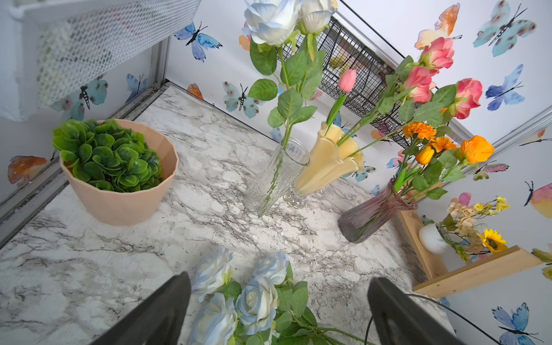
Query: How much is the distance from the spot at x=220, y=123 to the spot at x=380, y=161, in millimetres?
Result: approx. 661 mm
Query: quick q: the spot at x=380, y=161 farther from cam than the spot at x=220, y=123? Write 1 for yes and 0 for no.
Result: 1
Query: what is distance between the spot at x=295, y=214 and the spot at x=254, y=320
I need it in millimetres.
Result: approx. 302 mm
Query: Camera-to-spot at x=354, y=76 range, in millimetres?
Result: approx. 429 mm
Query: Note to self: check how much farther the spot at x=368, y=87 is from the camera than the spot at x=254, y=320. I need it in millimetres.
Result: approx. 340 mm
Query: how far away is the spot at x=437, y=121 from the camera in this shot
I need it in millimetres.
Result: approx. 484 mm
